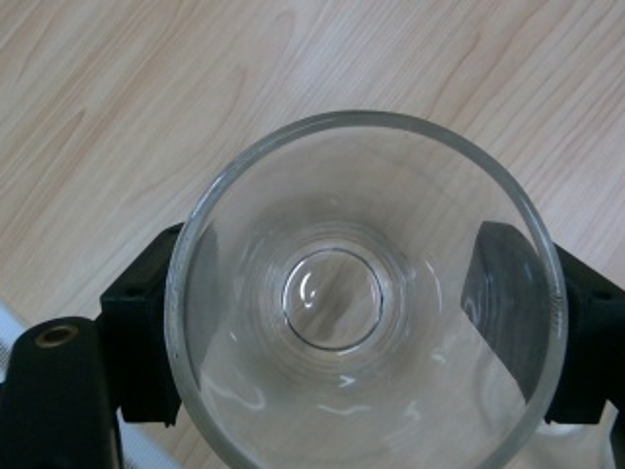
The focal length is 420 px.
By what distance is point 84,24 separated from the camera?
0.248 m

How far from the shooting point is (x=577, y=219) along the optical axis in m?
0.212

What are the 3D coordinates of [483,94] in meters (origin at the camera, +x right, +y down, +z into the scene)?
(0.090, -0.074, 0.224)

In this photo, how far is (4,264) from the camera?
0.230m

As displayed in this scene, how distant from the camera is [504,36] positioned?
227 mm

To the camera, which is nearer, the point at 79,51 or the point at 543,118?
the point at 543,118

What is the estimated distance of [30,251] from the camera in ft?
0.754

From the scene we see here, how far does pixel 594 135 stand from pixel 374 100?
114 millimetres

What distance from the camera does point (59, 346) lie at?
0.212 ft

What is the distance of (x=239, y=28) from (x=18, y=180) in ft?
0.503

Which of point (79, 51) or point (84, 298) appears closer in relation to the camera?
point (84, 298)

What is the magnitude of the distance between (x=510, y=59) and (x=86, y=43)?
0.241 m

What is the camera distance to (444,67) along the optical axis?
0.227m

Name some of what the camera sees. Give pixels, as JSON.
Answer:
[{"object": "clear drinking glass", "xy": [362, 196]}]

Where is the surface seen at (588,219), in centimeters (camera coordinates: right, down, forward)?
(13.7, -0.7, 21.1)

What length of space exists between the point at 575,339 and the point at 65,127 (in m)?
0.263

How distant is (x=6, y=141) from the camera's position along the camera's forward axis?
24.1cm
